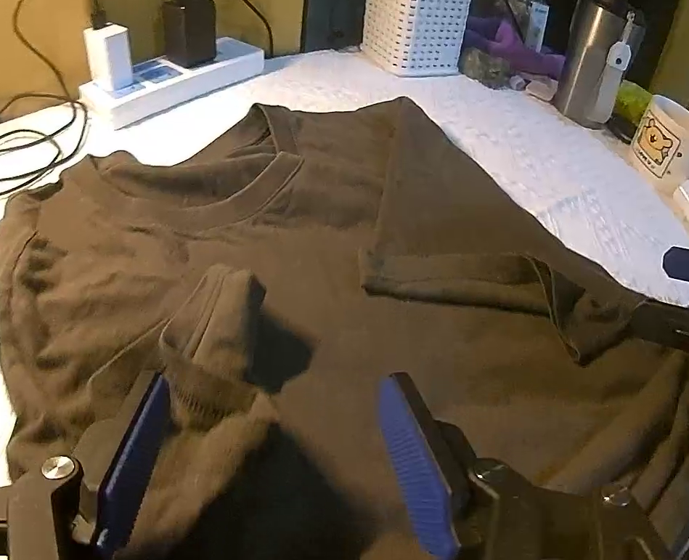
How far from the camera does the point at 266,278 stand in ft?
0.830

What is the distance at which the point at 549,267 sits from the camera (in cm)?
26.1

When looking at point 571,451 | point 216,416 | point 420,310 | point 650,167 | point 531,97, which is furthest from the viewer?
point 531,97

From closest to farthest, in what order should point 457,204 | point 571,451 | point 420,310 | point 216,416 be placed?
point 216,416 → point 571,451 → point 420,310 → point 457,204

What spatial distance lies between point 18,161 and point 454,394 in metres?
0.374

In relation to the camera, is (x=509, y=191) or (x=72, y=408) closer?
(x=72, y=408)

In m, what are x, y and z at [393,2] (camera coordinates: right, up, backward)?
(0.063, 0.297, -0.417)

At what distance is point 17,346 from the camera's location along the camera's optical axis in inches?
7.23

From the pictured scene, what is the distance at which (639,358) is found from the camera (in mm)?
249

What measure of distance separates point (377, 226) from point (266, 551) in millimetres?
205

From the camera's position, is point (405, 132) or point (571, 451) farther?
point (405, 132)

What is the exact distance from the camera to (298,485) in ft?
0.579

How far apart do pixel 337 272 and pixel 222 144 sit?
0.490 feet

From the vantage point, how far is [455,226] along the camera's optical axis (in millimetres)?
298

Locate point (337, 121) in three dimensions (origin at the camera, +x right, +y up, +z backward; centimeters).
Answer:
(-0.3, 13.7, -37.3)

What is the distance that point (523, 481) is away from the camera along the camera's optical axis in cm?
7.3

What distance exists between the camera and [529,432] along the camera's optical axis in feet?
0.700

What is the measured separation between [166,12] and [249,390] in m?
0.364

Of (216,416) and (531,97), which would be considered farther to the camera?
(531,97)

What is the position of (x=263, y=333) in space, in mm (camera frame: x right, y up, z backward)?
(-42, -28, -229)

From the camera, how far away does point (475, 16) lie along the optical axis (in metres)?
0.503

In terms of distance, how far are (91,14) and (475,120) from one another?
1.260 feet

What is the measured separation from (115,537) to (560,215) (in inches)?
14.68
